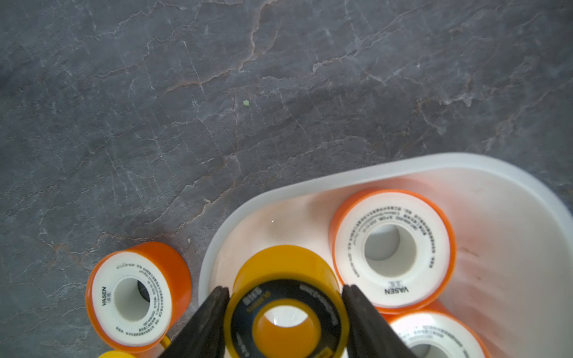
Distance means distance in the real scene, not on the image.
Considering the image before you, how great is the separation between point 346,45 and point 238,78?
86 mm

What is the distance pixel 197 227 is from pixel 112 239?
0.081 meters

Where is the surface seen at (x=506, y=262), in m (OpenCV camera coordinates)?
(0.118, 0.040, 0.106)

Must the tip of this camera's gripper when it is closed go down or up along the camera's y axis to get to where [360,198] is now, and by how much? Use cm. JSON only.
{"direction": "up", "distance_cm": 4.1}

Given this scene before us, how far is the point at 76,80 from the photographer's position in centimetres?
17.7

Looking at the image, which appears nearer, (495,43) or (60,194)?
(495,43)

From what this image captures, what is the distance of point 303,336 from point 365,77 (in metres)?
0.157

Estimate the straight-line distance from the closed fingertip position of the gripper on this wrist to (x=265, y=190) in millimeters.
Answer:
78

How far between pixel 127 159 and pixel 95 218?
5.8cm

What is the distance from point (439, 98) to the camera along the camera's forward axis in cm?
14.2

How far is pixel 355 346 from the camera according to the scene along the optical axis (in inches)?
3.08

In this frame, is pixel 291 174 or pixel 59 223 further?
pixel 59 223

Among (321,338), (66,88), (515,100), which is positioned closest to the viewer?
(321,338)

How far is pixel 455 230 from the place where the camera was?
0.399 ft

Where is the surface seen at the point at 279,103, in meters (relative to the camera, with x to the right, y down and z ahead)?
(-0.004, -0.056, 0.156)

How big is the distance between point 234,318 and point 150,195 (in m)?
0.134

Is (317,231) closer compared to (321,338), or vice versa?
(321,338)

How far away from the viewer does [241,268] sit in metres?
0.094

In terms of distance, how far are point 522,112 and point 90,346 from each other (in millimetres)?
389

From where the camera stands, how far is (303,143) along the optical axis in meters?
0.154

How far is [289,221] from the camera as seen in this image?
6.04 inches

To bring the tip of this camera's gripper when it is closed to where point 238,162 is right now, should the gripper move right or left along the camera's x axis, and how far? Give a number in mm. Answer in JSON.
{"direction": "left", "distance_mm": 37}

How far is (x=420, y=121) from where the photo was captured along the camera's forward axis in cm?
14.4

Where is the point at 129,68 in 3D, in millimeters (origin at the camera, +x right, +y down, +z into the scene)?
(-132, -90, 170)

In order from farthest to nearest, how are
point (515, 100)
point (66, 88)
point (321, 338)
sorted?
point (66, 88)
point (515, 100)
point (321, 338)

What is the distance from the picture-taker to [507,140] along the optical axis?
0.138m

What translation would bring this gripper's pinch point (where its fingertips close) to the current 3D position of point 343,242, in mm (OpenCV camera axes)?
(36, -15, 30)
